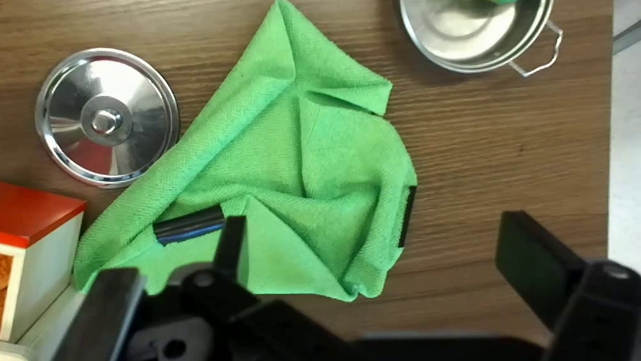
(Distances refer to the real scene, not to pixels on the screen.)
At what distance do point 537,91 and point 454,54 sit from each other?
69 mm

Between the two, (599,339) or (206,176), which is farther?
(206,176)

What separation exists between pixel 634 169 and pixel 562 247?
115.1 centimetres

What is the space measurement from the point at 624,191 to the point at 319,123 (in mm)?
1058

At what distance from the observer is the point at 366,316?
364 mm

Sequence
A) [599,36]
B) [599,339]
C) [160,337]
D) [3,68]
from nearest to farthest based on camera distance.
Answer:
[599,339], [160,337], [3,68], [599,36]

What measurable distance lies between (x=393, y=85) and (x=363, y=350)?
0.267 meters

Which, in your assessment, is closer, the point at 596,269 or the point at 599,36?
the point at 596,269

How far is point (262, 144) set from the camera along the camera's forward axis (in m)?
0.316

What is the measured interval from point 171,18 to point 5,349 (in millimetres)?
217

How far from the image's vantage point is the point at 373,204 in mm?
328

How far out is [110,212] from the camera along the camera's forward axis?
311 millimetres

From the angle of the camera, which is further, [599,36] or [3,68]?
[599,36]

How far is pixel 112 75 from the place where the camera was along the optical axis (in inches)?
11.99

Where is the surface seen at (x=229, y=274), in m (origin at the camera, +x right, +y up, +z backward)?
(-0.024, -0.024, -0.119)

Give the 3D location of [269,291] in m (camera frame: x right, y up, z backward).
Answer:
(-0.037, -0.079, -0.328)

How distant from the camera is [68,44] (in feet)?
0.989

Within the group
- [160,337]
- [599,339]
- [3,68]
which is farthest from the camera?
[3,68]

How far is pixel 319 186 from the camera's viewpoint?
31.6cm

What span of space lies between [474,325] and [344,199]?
6.17 inches

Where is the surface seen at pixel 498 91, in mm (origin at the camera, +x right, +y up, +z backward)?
(126, 63, -336)

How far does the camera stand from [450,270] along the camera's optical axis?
0.362 meters

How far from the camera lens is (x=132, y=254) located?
312 millimetres
